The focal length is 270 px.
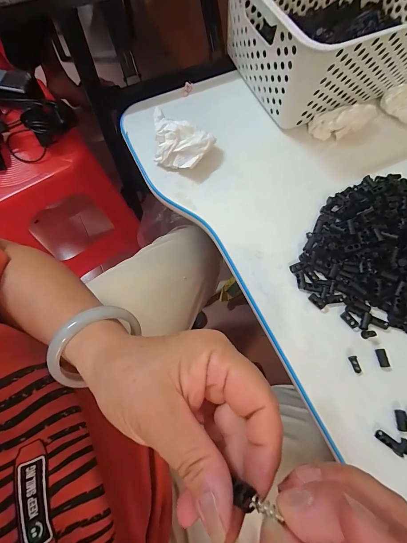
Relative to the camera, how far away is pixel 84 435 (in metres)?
0.23

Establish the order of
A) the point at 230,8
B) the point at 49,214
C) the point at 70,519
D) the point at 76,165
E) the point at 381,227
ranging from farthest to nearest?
1. the point at 49,214
2. the point at 76,165
3. the point at 230,8
4. the point at 381,227
5. the point at 70,519

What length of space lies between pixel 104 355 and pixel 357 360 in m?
0.25

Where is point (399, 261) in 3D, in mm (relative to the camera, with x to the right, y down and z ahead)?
(216, -12, 293)

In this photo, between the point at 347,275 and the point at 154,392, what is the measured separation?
254mm

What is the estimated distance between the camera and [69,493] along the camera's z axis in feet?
0.68

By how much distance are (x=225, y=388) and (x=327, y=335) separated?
19.3cm

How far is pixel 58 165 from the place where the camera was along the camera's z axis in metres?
0.56

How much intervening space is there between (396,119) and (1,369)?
0.56 metres

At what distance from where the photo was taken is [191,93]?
1.255ft

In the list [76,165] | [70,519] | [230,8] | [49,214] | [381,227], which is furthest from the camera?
[49,214]

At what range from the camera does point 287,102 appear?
0.33 meters

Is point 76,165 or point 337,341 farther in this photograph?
point 76,165

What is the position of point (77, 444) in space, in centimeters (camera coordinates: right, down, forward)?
(-10.5, 14.4, 22.2)

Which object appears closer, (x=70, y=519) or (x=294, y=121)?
(x=70, y=519)

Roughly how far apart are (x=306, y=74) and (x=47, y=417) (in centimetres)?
41.9

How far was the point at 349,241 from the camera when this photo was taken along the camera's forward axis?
0.990 ft

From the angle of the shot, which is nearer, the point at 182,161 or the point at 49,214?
the point at 182,161

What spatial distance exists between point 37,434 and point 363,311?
0.32 meters

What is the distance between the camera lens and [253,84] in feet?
1.19

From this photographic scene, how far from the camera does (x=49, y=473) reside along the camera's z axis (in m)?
0.20

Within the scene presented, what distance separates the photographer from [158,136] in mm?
329

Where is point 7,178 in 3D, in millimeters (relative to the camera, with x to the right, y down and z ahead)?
(-399, -190, 541)
